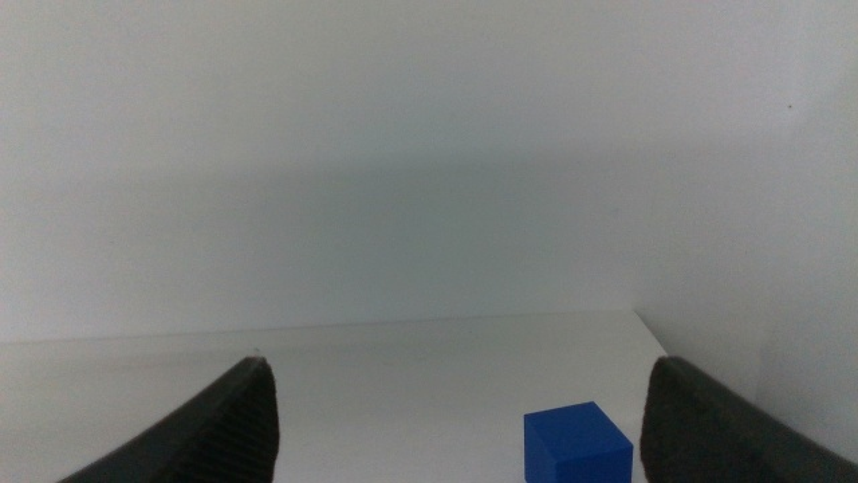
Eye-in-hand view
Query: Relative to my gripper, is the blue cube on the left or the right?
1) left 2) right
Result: 2)
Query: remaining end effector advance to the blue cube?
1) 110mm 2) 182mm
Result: 2)
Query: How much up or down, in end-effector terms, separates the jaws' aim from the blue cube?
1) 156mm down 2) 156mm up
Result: 1)
